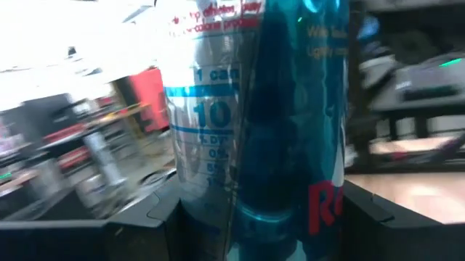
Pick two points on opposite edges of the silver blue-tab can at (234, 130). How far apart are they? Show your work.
Physical span ≈ 4.8 cm
Edge pixels: (171, 130), (343, 130)
Apparent span = 343 - 171 = 172 px
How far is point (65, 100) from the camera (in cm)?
291.5
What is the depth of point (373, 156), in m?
0.57
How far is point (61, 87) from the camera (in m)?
3.82
